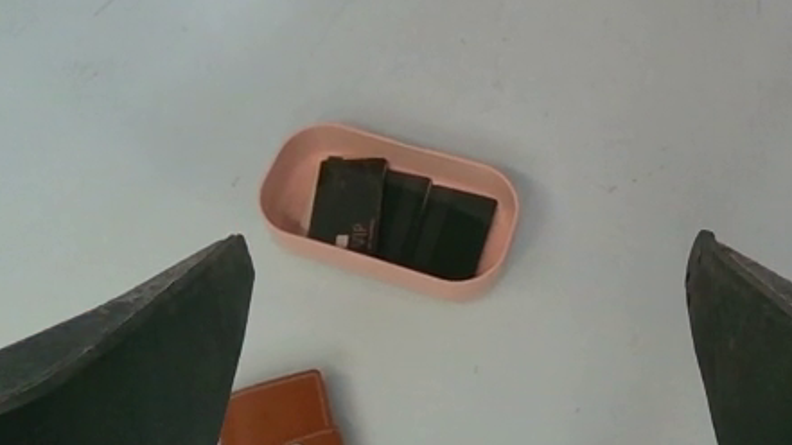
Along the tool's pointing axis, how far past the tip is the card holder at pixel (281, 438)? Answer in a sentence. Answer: The gripper's remaining advance to be level with the card holder at pixel (281, 438) is 0.093 metres.
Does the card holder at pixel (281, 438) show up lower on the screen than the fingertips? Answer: Yes.
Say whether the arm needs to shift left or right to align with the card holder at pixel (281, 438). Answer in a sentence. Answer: To bring the tool in line with the card holder at pixel (281, 438), nudge it left.
